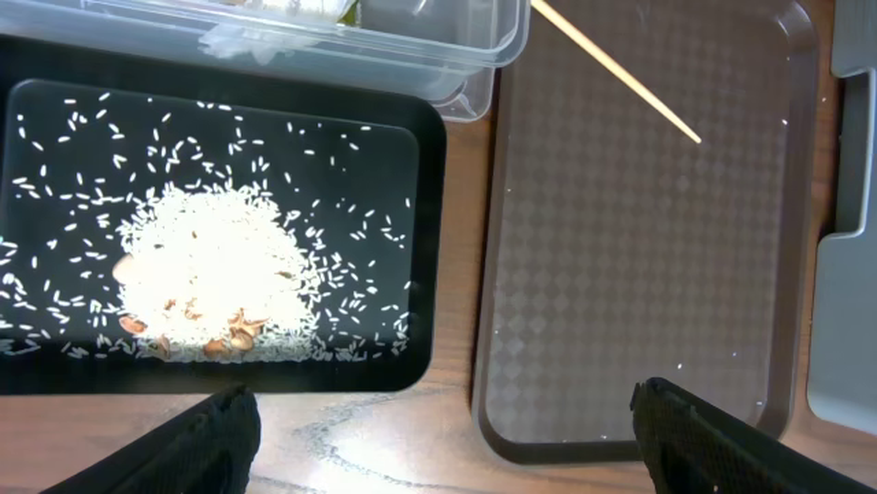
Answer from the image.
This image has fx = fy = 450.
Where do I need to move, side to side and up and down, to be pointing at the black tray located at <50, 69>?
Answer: left 22.8 centimeters, up 5.3 centimeters
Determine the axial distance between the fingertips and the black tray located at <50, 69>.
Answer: 20.5 centimeters
